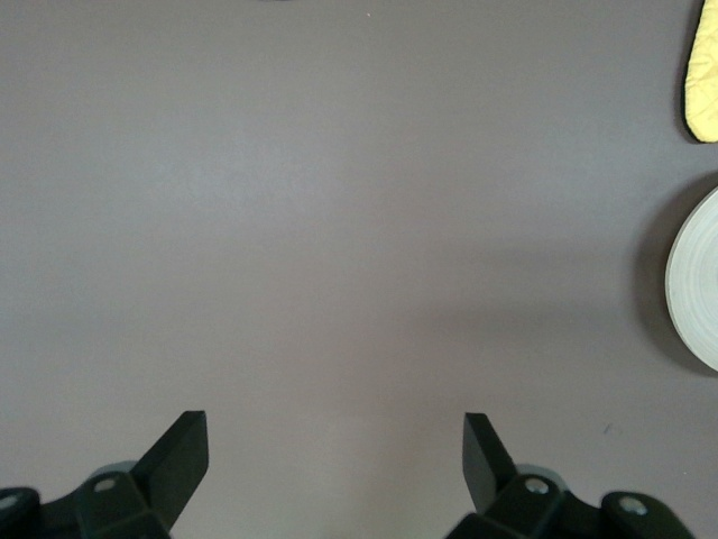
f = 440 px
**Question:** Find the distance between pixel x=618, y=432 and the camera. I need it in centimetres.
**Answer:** approx. 64.5 cm

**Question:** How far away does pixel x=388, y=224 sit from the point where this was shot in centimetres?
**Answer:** approx. 61.2 cm

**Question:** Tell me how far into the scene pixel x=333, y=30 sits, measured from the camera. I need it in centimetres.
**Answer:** approx. 58.0 cm

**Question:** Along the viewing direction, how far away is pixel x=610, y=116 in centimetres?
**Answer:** approx. 58.2 cm

